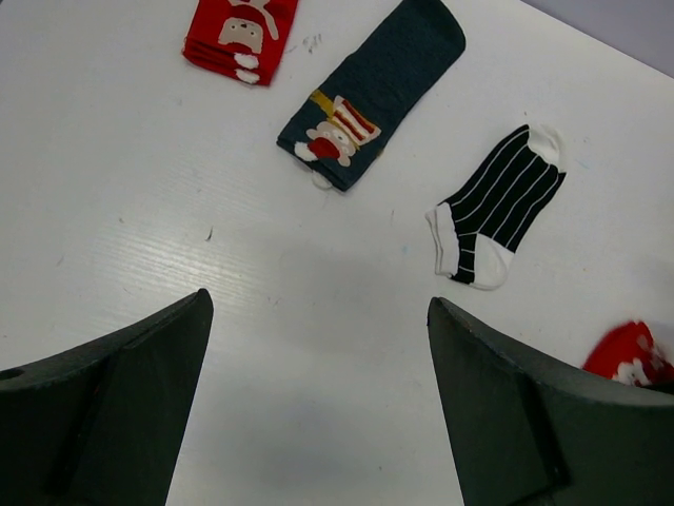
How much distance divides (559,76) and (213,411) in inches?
20.12

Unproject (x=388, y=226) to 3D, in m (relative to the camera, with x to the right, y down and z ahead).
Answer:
(0.049, -0.028, 0.386)

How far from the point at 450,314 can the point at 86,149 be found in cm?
33.3

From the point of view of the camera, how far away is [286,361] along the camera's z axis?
341mm

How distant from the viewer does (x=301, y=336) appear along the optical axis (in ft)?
1.140

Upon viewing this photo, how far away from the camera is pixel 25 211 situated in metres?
0.313

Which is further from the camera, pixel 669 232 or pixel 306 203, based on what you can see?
pixel 669 232

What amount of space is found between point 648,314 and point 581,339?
9.6cm

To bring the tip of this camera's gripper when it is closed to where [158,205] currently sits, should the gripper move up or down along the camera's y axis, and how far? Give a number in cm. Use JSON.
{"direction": "up", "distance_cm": 5.9}

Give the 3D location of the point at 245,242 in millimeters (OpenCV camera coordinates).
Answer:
(-76, -11, 350)

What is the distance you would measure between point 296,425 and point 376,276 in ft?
0.469

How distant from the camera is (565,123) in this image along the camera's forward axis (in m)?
0.465

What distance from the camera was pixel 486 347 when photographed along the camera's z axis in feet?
0.313

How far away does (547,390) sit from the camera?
68mm

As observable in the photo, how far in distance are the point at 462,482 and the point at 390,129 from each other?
1.117 feet

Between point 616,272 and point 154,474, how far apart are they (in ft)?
1.611

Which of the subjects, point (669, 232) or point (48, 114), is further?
point (669, 232)

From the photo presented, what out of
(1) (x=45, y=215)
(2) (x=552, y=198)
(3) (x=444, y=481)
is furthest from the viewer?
(2) (x=552, y=198)

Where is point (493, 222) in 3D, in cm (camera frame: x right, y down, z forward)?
(15.6, -3.2, 40.5)

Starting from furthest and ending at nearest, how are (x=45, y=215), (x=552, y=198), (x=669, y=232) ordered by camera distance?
1. (x=669, y=232)
2. (x=552, y=198)
3. (x=45, y=215)

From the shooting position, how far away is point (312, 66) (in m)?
0.397

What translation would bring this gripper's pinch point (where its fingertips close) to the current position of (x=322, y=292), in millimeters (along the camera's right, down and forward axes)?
(-5, 14, 210)

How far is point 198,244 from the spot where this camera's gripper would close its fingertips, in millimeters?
221

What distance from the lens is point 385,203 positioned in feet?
1.279

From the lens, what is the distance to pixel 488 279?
0.392 m

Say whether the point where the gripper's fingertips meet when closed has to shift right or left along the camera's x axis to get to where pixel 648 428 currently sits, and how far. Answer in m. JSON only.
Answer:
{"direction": "right", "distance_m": 0.042}

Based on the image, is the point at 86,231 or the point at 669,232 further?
the point at 669,232
